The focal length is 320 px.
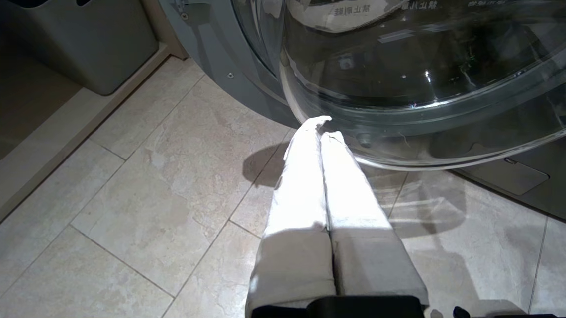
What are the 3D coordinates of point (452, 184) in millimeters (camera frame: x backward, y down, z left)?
(-782, 63, -415)

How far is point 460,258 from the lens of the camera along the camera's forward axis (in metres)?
0.701

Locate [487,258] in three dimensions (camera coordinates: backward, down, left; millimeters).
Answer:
(-697, 219, -448)

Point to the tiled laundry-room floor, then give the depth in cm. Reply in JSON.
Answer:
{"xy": [135, 206], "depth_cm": 77.4}

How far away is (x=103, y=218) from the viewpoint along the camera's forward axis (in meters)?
0.763

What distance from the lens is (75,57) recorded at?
2.533 ft

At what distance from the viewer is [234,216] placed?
75.5 centimetres

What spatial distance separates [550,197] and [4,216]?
1.241 metres

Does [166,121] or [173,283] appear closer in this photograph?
[173,283]

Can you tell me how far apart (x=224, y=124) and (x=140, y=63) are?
31.7 cm

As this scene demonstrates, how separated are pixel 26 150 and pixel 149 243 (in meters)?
0.421

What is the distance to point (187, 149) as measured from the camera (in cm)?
84.6

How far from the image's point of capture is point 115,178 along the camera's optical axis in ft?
2.668

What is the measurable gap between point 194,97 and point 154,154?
7.93 inches

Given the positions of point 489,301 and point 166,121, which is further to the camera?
point 166,121

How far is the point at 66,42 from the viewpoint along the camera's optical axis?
0.734 metres

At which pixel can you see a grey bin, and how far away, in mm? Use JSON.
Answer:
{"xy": [80, 28], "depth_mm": 744}

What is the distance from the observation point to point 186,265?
2.310ft
